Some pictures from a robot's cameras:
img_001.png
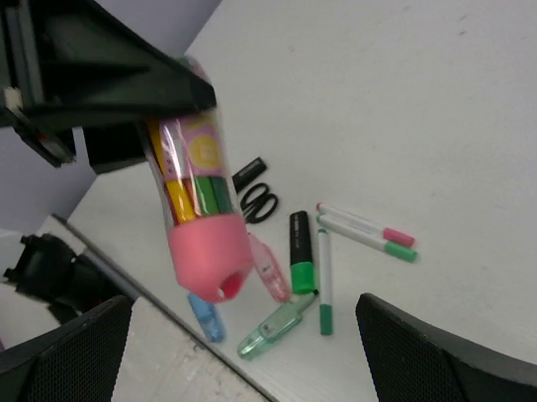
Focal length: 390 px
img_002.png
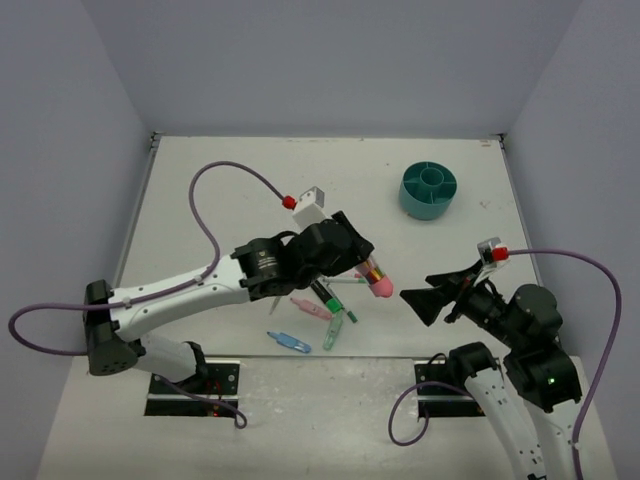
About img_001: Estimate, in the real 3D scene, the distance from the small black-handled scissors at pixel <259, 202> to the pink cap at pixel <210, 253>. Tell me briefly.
Estimated: 34.6 cm.
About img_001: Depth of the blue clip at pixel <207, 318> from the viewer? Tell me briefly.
Maybe 47.9 cm.
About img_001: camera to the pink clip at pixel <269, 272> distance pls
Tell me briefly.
Depth: 45.9 cm.
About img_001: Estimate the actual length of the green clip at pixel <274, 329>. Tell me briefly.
close to 10.8 cm
